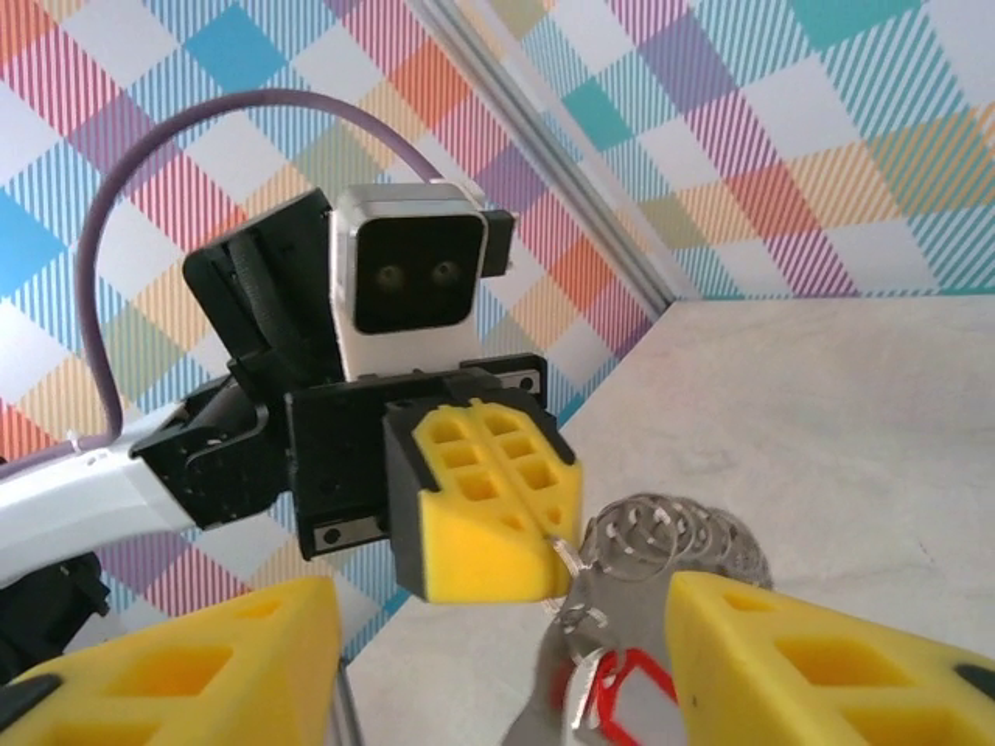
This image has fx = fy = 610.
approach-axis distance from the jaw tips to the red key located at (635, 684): 30 millimeters
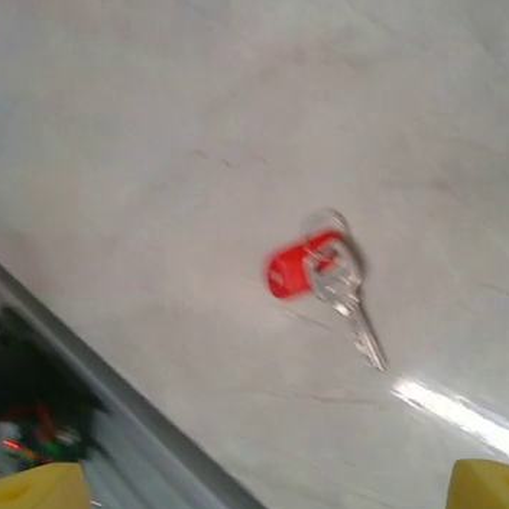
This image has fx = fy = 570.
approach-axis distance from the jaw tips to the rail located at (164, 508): 165 millimeters
